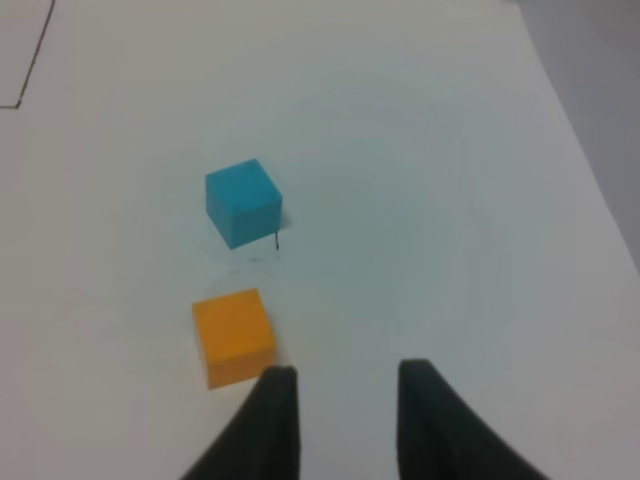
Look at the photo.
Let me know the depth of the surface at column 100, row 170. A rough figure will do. 18 in
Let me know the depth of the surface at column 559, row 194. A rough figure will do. 20 in
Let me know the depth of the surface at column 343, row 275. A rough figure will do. 17 in
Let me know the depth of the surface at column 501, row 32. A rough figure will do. 26 in
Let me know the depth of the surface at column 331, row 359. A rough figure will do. 15 in
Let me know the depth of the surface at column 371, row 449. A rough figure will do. 14 in
